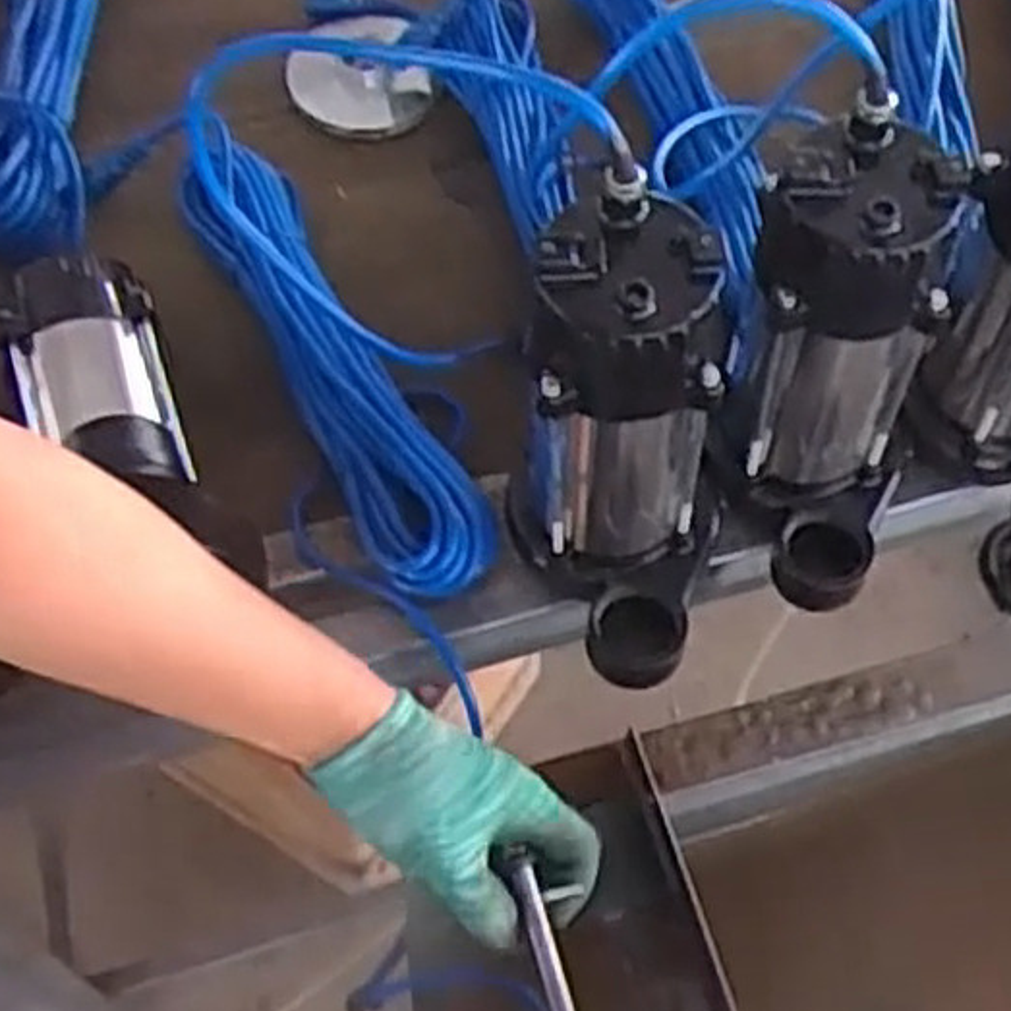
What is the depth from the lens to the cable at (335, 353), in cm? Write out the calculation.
Edges: (207, 111), (464, 594)
Real size across the view ≈ 33.7 cm
Apparent size = √((464 − 207)² + (594 − 111)²) = 547 px
Focal length ≈ 1350 px
Distance from the camera = focal length × real size ÷ apparent size = 1350 × 33.7 ÷ 547 = 83.2 cm
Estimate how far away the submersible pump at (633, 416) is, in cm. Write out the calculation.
Edges: (636, 162), (600, 676)
Real size across the view ≈ 26.5 cm
Apparent size = √((636 − 600)² + (676 − 162)²) = 515 px
Distance from the camera = focal length × real size ÷ apparent size = 1350 × 26.5 ÷ 515 = 69.5 cm
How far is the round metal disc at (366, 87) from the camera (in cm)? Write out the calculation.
Edges: (283, 80), (432, 80)
Real size across the view ≈ 10.7 cm
Apparent size = 432 − 283 = 149 px
Distance from the camera = focal length × real size ÷ apparent size = 1350 × 10.7 ÷ 149 = 96.9 cm
